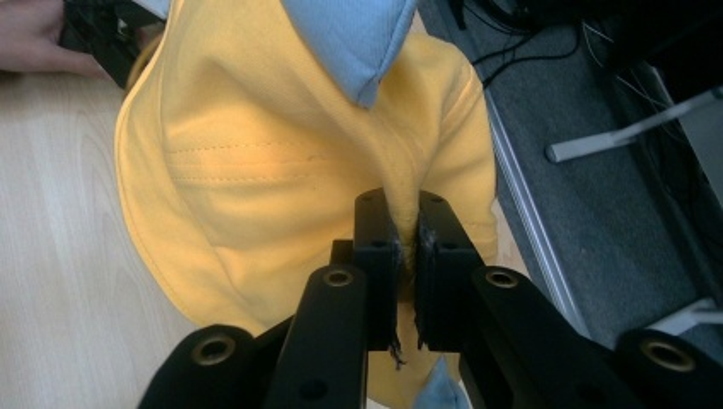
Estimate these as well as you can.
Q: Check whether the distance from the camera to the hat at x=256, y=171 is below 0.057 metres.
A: no
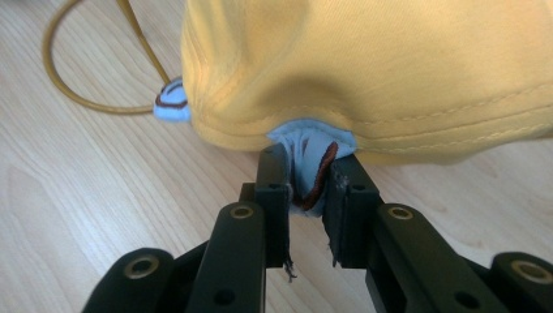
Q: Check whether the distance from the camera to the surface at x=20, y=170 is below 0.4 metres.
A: yes
